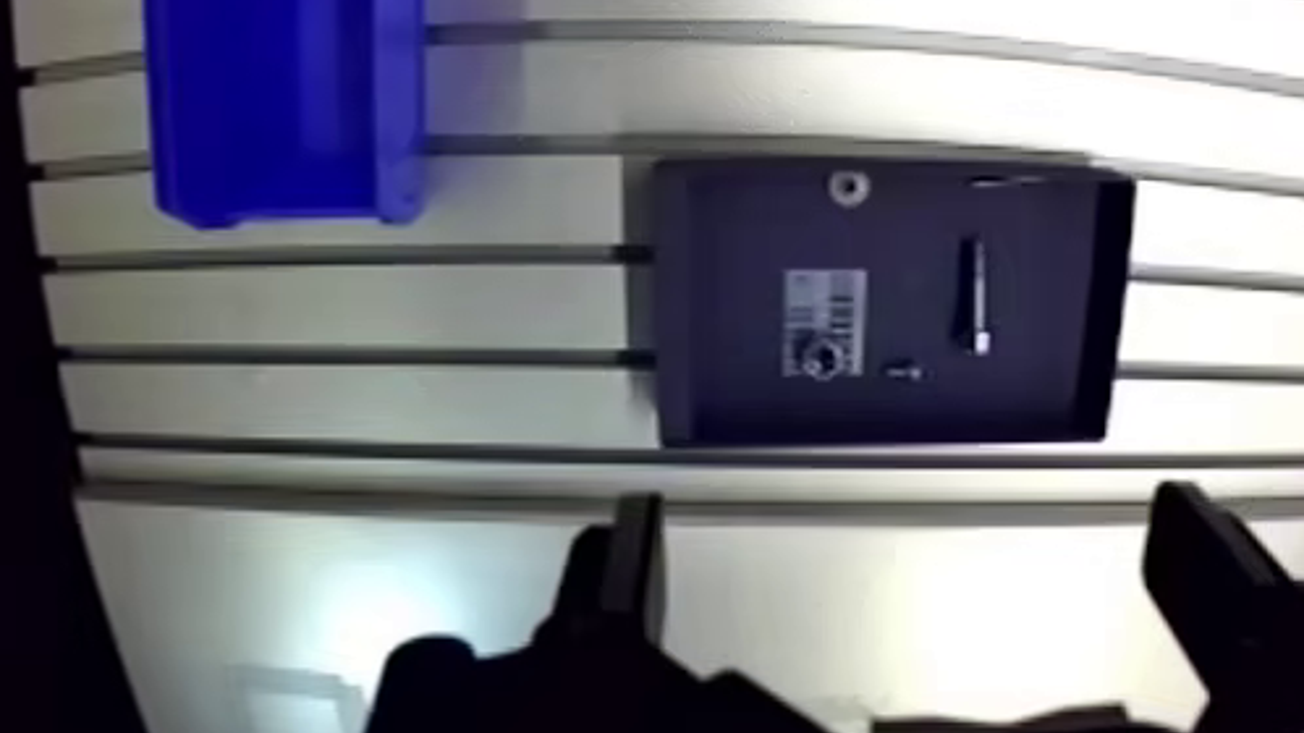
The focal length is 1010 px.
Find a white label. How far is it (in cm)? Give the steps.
Position in the image: (826, 304)
Opposite edges: (824, 270), (824, 380)
Size in pixels = 380 - 270 = 110 px
Physical size ≈ 5.0 cm
Distance = focal length × physical size / size in pixels = 1010 × 5.0 / 110 = 45.9 cm
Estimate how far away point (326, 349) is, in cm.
46.3
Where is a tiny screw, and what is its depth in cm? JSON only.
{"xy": [907, 367], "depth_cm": 45.8}
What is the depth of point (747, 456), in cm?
48.5
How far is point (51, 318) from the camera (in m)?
0.444
